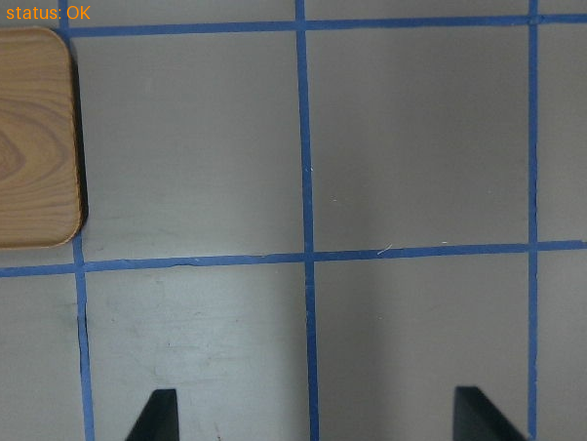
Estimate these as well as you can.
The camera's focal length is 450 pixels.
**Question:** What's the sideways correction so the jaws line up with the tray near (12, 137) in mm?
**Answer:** left by 285

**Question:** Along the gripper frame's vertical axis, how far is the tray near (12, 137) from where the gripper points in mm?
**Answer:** up by 126

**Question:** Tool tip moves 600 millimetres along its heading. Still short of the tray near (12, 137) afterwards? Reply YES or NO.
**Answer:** NO

